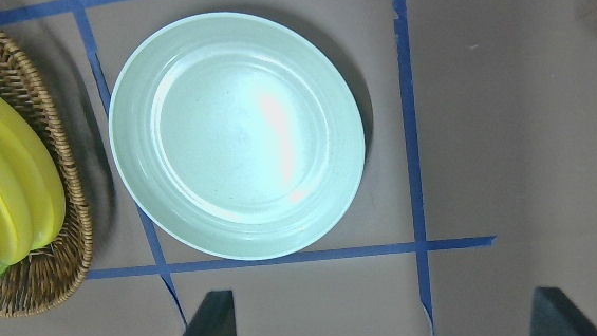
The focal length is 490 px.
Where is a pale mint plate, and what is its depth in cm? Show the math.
Location: (238, 133)
Edges: (143, 42), (329, 228)
Apparent size = √((329 - 143)² + (228 - 42)²) = 263 px
True size ≈ 19.5 cm
Depth = focal length · true size / apparent size = 490 · 19.5 / 263 = 36.3 cm
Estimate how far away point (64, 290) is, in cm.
42.8
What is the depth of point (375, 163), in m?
0.400
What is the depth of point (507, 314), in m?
0.449
